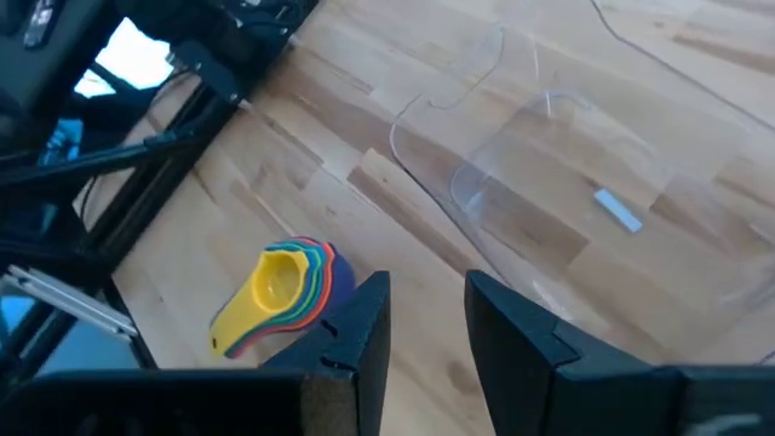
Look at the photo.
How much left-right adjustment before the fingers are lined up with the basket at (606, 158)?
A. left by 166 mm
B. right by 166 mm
B
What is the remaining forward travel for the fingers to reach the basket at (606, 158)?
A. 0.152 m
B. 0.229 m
B
